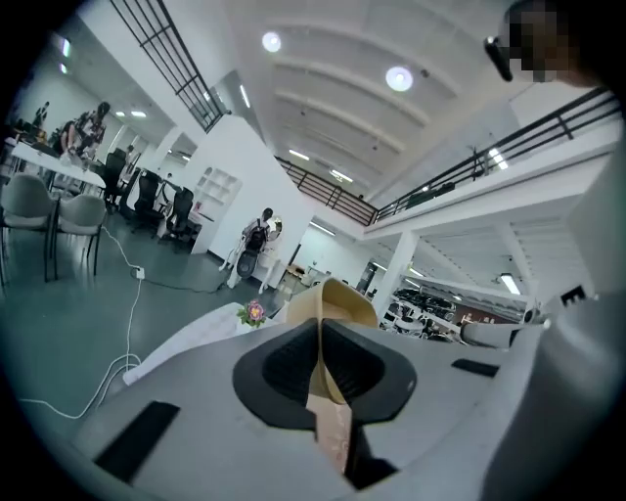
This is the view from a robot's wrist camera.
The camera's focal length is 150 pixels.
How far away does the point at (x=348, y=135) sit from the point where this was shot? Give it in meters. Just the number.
5.22

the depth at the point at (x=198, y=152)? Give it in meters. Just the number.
2.93

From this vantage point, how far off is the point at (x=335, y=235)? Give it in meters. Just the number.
5.80

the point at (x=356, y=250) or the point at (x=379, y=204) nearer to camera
point at (x=356, y=250)

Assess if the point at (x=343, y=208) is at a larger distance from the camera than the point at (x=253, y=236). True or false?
true

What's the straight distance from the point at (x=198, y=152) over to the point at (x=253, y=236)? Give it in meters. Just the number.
3.29

